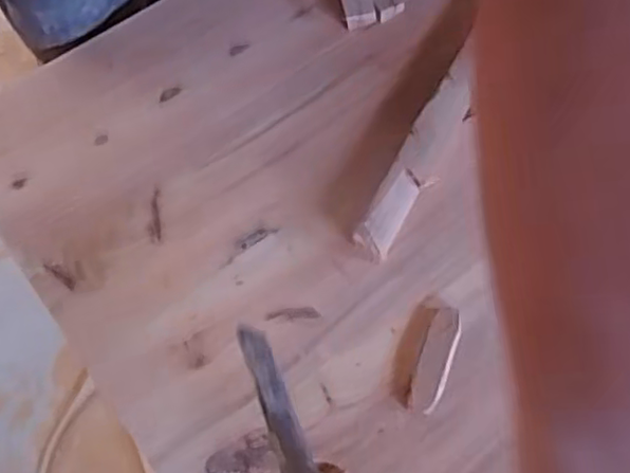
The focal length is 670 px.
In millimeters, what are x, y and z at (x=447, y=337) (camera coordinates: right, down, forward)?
(75, 56, 376)

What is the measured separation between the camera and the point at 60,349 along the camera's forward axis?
921 millimetres

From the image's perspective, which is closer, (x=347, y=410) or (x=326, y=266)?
(x=347, y=410)

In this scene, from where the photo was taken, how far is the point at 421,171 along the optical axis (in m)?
0.426

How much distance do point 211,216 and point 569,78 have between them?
11.63 inches

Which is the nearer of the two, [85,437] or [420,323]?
[420,323]

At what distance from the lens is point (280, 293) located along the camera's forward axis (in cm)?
40.1

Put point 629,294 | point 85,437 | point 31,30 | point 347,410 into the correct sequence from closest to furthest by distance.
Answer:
1. point 629,294
2. point 347,410
3. point 31,30
4. point 85,437

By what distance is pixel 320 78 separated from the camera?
0.481m

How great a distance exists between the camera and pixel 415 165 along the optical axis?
0.426 meters

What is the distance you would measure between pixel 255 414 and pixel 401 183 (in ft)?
0.545

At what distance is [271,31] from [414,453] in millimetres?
319

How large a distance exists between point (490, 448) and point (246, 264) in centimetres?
17.4

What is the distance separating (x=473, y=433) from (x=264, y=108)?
25.5cm

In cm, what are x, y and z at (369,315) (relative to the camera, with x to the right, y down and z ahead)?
(3.2, 4.7, 39.5)

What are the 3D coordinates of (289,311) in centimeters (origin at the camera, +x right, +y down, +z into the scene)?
(-1.5, 4.4, 39.0)

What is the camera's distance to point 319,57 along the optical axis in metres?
0.490

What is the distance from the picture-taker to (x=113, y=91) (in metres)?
0.477

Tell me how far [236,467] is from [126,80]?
28.3 cm

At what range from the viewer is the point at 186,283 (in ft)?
1.332

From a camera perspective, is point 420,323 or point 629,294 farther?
point 420,323

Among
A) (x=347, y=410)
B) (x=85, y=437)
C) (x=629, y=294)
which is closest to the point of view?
(x=629, y=294)

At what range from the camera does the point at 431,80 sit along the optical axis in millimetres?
461
